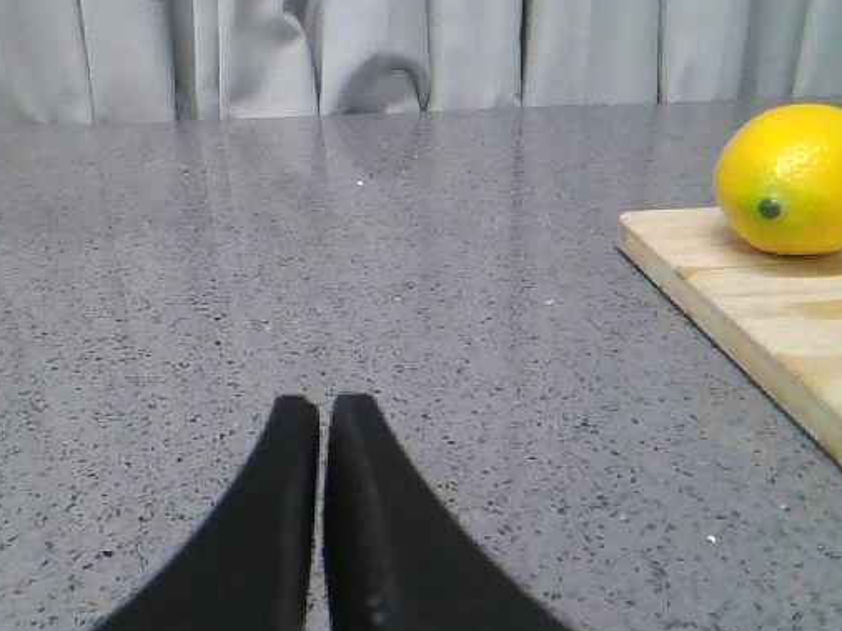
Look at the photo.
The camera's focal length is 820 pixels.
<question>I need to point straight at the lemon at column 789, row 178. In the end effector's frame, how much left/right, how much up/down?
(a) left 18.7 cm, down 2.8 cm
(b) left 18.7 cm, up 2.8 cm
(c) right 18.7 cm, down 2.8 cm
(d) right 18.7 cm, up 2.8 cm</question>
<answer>(c) right 18.7 cm, down 2.8 cm</answer>
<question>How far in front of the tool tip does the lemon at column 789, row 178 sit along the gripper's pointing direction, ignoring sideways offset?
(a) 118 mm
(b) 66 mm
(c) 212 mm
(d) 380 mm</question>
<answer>(c) 212 mm</answer>
